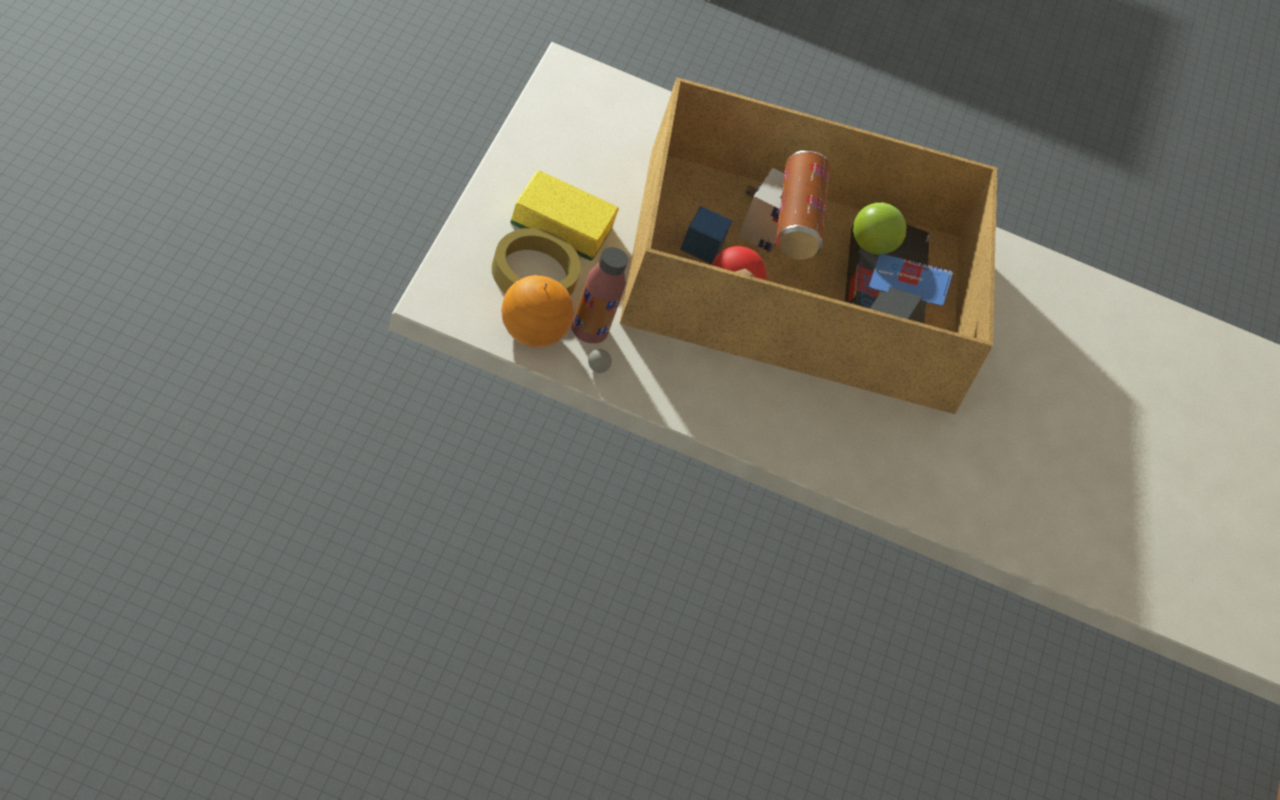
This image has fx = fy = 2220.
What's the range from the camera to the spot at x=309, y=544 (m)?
3.13 m or so.
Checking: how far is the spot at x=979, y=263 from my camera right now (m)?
It's about 2.60 m away.
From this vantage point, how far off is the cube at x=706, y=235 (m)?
Roughly 2.57 m from the viewpoint.
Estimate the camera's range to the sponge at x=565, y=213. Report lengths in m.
I'd say 2.55 m.
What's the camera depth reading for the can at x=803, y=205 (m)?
Somewhere near 2.53 m.
